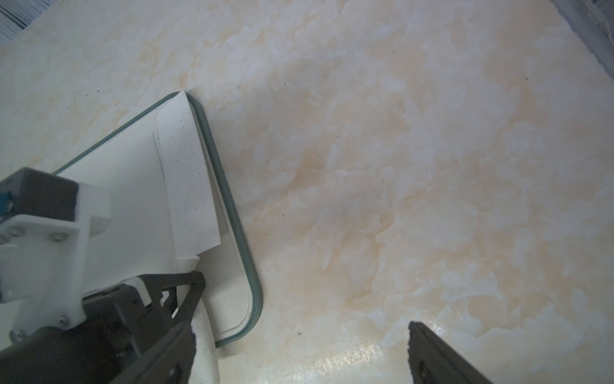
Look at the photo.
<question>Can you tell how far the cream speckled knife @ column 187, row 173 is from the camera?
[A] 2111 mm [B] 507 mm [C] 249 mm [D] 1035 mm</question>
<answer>C</answer>
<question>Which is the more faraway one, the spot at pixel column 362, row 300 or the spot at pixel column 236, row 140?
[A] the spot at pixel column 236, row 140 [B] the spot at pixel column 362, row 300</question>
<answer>A</answer>
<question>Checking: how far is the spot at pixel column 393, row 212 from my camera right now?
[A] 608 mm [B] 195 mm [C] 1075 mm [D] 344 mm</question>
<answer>B</answer>
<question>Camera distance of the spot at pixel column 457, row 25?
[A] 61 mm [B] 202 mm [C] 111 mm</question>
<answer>B</answer>
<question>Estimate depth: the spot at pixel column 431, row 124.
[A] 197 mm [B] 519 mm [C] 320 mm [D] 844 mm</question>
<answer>A</answer>
